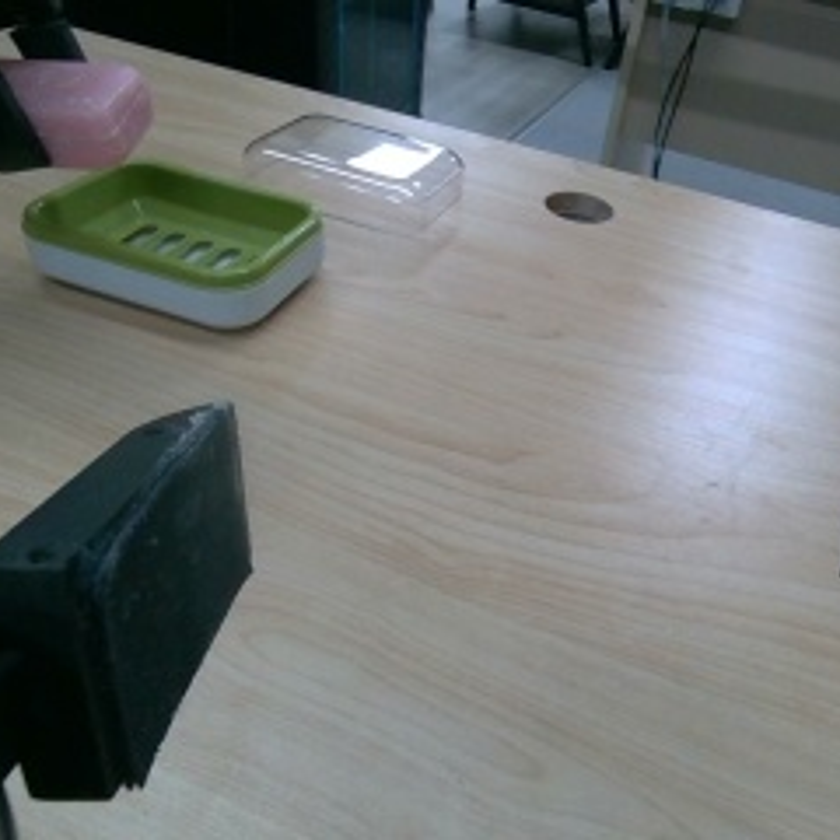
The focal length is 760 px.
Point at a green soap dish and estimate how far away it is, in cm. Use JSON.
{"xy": [201, 236], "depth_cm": 41.8}
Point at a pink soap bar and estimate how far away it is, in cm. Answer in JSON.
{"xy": [89, 99], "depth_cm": 30.4}
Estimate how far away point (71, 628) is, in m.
0.062
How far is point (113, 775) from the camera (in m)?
0.068
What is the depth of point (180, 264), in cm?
35.1
